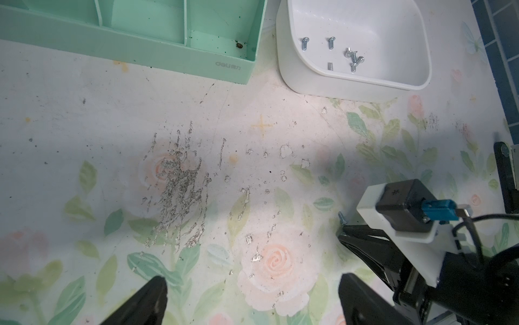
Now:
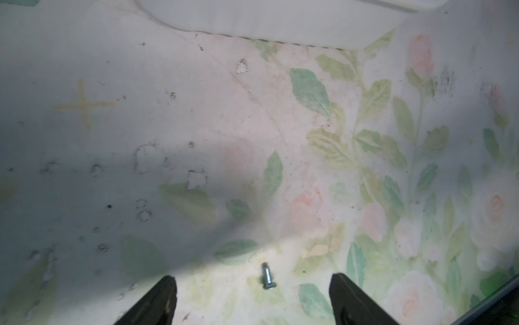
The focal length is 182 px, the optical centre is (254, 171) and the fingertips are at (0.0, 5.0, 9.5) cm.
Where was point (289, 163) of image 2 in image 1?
[348, 160]
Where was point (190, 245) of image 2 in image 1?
[302, 196]
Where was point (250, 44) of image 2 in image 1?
[327, 100]
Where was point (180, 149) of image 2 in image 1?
[298, 148]
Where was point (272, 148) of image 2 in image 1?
[339, 152]
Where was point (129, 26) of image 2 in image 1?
[278, 92]
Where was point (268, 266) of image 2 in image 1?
[341, 214]
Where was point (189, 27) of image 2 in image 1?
[303, 92]
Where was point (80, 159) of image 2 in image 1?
[260, 149]
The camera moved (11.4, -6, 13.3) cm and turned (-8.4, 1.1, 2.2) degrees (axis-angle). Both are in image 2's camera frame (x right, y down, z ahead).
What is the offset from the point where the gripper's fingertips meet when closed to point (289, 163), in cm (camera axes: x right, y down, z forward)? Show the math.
Same point in image 1: (348, 160)
Lens distortion: small
Corrected for the turn = (348, 160) rotated by (8.4, -1.1, -2.2) degrees = (345, 129)
Disparity in x = 345 − 289 = 56 px
Pixels from centre = 345 − 254 = 91 px
Depth = (focal length × move right − pixels from centre × move ahead) ÷ disparity = (182 × 11.4 − 91 × 13.3) ÷ 56 = (2074.8 − 1210.3) ÷ 56 = 864.5 ÷ 56 = 15.4 cm
Right of the camera = (x − centre x) × depth ÷ focal length = (289 − 254) × 15.4 ÷ 182 = 3.0 cm
Down from the camera = (y − centre y) × depth ÷ focal length = (163 − 171) × 15.4 ÷ 182 = -0.7 cm
From the fingertips = (right, down, depth) − fingertips = (3.0, -0.7, 15.4) − (0.0, 5.0, 9.5) = (3.0, -5.7, 5.9) cm
Between the fingers? no
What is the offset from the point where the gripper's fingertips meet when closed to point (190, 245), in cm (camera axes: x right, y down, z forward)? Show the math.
Same point in image 1: (302, 196)
Lens distortion: small
Corrected for the turn = (302, 196) rotated by (8.4, -1.1, -2.2) degrees = (298, 167)
Disparity in x = 298 − 190 = 108 px
Pixels from centre = 298 − 254 = 44 px
Depth = (focal length × move right − pixels from centre × move ahead) ÷ disparity = (182 × 11.4 − 44 × 13.3) ÷ 108 = (2074.8 − 585.2) ÷ 108 = 1489.6 ÷ 108 = 13.8 cm
Right of the camera ≈ -4.8 cm
Down from the camera ≈ 5.2 cm
From the fingertips = (right, down, depth) − fingertips = (-4.8, 5.2, 13.8) − (0.0, 5.0, 9.5) = (-4.8, 0.2, 4.3) cm
Between the fingers? no
